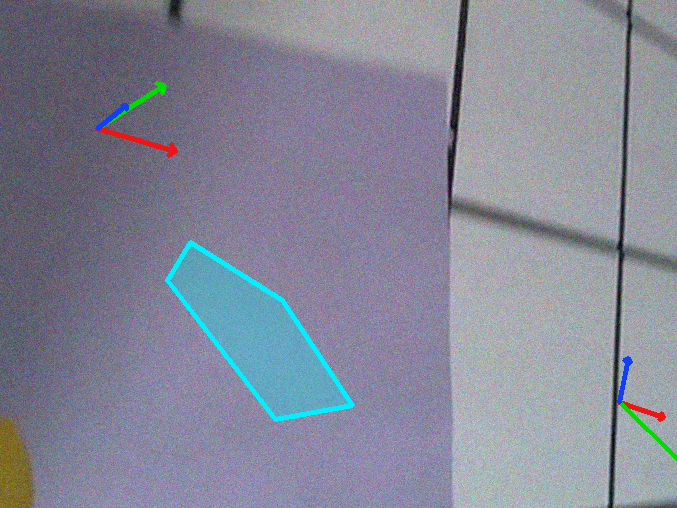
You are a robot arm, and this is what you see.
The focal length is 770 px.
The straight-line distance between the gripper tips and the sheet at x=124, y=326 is 10 centimetres.
